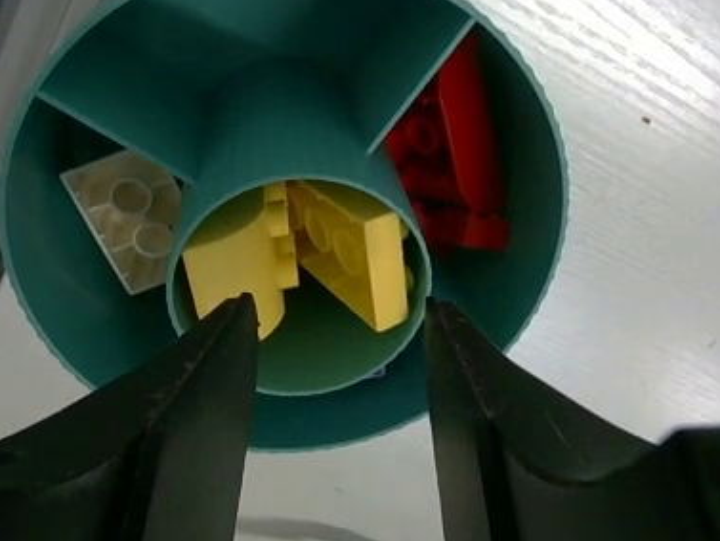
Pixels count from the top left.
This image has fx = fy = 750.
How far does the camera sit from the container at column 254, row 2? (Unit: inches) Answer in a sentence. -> The container at column 254, row 2 has a depth from the camera of 9.0 in.
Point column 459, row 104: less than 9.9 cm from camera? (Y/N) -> N.
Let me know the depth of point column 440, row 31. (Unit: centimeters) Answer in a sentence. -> Looking through the camera, point column 440, row 31 is about 17.8 cm away.
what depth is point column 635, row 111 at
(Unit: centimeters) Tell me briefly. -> Point column 635, row 111 sits 29.1 cm from the camera.
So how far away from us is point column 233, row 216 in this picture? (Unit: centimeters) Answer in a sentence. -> Measured from the camera, point column 233, row 216 is 17.7 cm away.
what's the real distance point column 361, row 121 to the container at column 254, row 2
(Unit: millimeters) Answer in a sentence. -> The Euclidean distance from point column 361, row 121 to the container at column 254, row 2 measures 64 mm.
